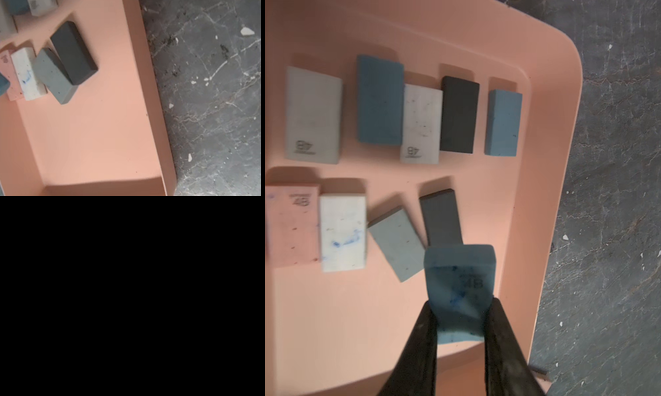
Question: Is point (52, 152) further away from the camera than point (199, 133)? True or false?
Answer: true

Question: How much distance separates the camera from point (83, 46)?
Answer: 231 mm

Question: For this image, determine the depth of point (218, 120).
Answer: 186 mm

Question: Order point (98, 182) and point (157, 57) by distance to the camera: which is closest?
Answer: point (157, 57)

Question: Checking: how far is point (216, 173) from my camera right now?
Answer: 192 mm

